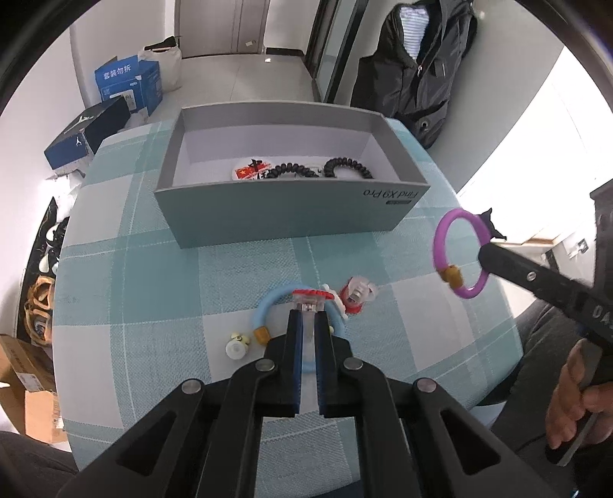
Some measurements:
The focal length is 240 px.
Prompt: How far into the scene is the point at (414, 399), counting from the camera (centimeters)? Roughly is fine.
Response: 6 cm

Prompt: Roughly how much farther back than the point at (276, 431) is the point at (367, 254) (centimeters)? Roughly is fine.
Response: 7 cm

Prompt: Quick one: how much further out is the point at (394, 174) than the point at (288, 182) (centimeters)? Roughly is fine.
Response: 6 cm

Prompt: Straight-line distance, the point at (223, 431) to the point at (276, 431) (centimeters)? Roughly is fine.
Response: 9 cm

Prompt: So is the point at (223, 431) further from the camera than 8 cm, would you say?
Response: No

